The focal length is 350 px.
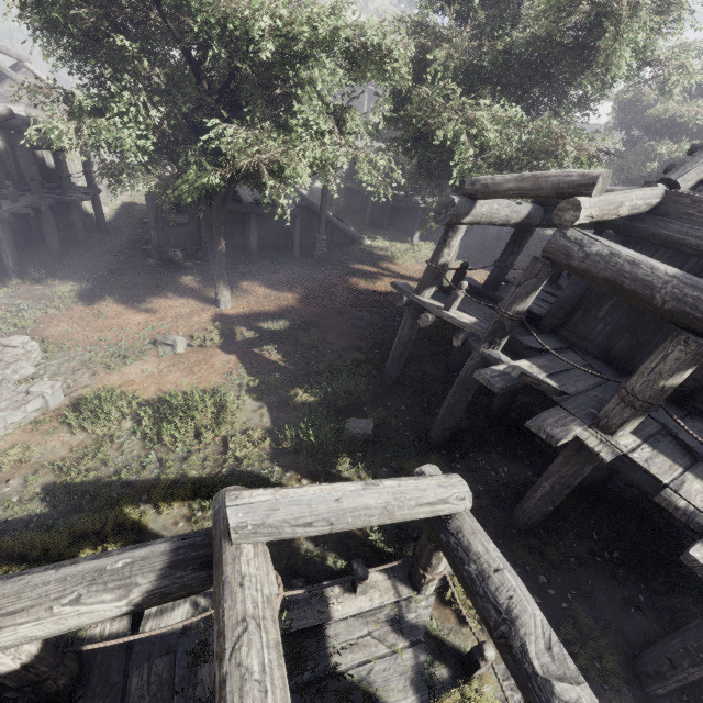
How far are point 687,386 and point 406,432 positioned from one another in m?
5.14

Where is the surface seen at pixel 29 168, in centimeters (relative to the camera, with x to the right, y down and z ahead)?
(-1262, -716, 1376)

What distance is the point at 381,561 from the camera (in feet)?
18.3

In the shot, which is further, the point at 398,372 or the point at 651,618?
the point at 398,372

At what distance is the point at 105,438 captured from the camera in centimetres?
739

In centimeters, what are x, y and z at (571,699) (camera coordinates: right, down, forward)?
(167, 263, 266)

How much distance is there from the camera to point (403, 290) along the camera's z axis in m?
8.56

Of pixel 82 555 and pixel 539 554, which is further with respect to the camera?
pixel 539 554

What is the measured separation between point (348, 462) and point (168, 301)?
9915 mm

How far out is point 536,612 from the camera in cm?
316

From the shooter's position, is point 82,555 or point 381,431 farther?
point 381,431

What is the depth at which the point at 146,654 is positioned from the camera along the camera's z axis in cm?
426

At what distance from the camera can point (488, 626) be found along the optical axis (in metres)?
3.24

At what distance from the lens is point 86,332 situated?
10.9 meters

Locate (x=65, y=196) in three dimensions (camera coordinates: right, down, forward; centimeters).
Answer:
(-1250, -679, 1535)

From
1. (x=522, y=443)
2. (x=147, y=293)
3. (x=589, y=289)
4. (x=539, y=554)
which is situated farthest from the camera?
(x=147, y=293)

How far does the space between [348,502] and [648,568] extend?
6037mm

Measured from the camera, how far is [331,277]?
671 inches

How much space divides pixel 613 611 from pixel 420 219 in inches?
858

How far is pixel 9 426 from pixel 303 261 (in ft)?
44.2

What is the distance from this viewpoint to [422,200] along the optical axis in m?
22.5

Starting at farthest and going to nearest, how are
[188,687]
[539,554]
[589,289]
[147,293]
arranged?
[147,293] → [589,289] → [539,554] → [188,687]

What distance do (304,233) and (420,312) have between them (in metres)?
14.4
